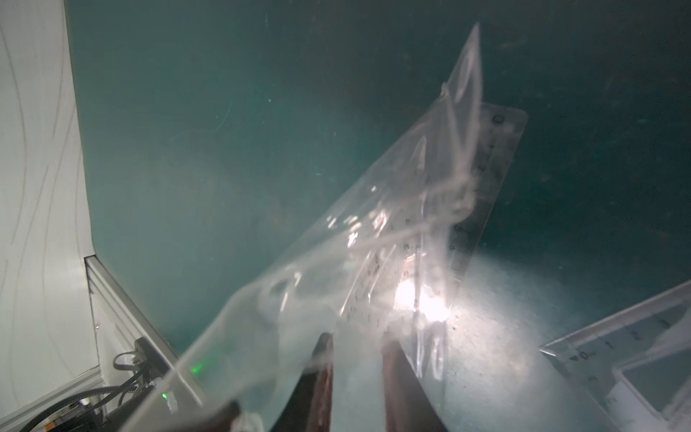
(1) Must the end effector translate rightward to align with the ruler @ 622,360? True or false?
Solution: True
